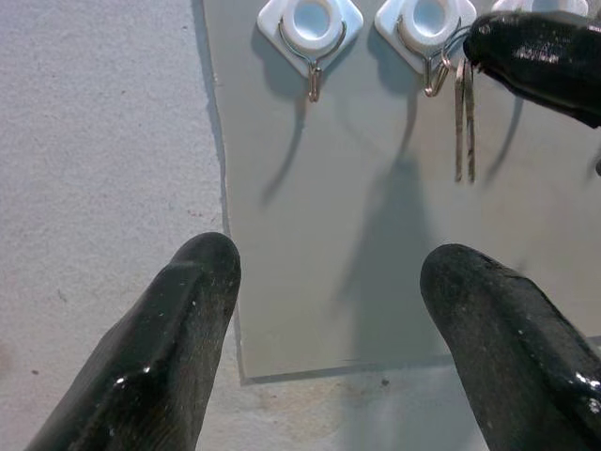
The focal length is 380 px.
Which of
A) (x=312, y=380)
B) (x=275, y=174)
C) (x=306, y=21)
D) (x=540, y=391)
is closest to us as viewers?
(x=540, y=391)

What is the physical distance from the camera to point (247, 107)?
0.204 meters

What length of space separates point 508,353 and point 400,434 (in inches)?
9.58

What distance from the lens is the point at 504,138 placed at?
21.6 centimetres

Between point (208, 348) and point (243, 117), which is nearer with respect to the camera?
point (208, 348)

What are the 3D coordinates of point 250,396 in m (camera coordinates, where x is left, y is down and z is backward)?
(0.035, 0.113, -0.252)

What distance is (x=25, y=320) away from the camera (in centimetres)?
22.6

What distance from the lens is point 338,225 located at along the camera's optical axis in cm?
22.4

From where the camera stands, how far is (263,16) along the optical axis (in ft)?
0.623

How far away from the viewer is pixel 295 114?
0.675 ft

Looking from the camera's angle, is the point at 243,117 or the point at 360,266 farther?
the point at 360,266

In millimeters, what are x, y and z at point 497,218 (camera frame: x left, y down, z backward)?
(-115, -4, -228)

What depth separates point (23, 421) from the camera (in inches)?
9.55

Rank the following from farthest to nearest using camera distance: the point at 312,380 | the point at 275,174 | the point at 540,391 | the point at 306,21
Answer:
the point at 312,380 → the point at 275,174 → the point at 306,21 → the point at 540,391

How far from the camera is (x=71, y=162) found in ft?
0.674

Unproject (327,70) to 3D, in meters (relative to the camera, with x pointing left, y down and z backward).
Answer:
(-0.012, -0.081, -0.201)

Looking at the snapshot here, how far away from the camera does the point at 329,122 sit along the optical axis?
0.683 ft

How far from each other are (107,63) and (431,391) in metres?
0.281

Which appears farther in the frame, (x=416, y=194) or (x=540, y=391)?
(x=416, y=194)

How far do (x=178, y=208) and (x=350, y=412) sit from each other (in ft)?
0.585

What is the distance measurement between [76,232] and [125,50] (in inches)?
4.06

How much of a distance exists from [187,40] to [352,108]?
0.092 metres

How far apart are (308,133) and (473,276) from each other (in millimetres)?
146
